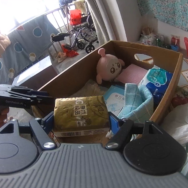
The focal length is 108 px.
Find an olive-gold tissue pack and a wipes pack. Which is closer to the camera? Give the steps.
Olive-gold tissue pack: pixel (81, 114), depth ~ 12.1 cm
Wipes pack: pixel (157, 81), depth ~ 26.2 cm
Comparison: 12.1 < 26.2
Closer: olive-gold tissue pack
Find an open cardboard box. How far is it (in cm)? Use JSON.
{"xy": [166, 101], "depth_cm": 16.1}
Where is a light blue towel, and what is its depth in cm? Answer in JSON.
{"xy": [136, 101], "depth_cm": 24.4}
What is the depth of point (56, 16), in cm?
220.8
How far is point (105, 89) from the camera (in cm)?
36.6
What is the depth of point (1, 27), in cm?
162.0
